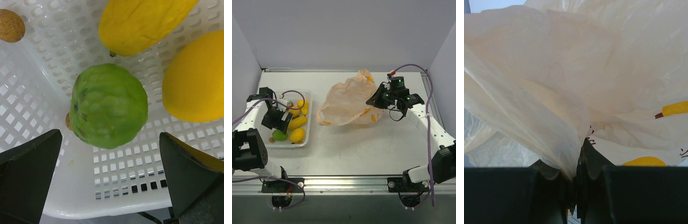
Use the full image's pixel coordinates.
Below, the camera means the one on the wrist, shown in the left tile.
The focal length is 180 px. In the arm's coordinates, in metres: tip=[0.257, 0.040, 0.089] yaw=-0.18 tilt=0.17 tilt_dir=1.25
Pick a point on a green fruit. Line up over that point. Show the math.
Green fruit: at (108, 105)
Where the gripper would land: (109, 135)
Error right in the picture ≈ 0.000 m
Error up in the picture ≈ 0.023 m
Picture right, in the arm's axes = (cos(yaw), sin(yaw)) = (cos(-0.18), sin(-0.18)) = (0.984, -0.179)
Picture up, in the arm's axes = (-sin(yaw), cos(yaw)) = (0.179, 0.984)
Move = error right × picture right + error up × picture up = 0.000 × (0.984, -0.179) + 0.023 × (0.179, 0.984) = (0.004, 0.023) m
Target = tip + move = (0.257, 0.040) + (0.004, 0.023) = (0.261, 0.063) m
Distance to move = √(0.004² + 0.023²) = 0.023 m
Already lined up (within 0.02 m)? 0.023 ≥ 0.02, so no
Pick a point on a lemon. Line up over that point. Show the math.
Lemon: at (212, 75)
Where the gripper would land: (109, 135)
Error right in the picture ≈ 0.076 m
Error up in the picture ≈ 0.044 m
Picture right, in the arm's axes = (cos(yaw), sin(yaw)) = (cos(-0.18), sin(-0.18)) = (0.984, -0.179)
Picture up, in the arm's axes = (-sin(yaw), cos(yaw)) = (0.179, 0.984)
Move = error right × picture right + error up × picture up = 0.076 × (0.984, -0.179) + 0.044 × (0.179, 0.984) = (0.083, 0.030) m
Target = tip + move = (0.257, 0.040) + (0.083, 0.030) = (0.340, 0.070) m
Distance to move = √(0.083² + 0.030²) = 0.088 m
Already lined up (within 0.02 m)? 0.088 ≥ 0.02, so no
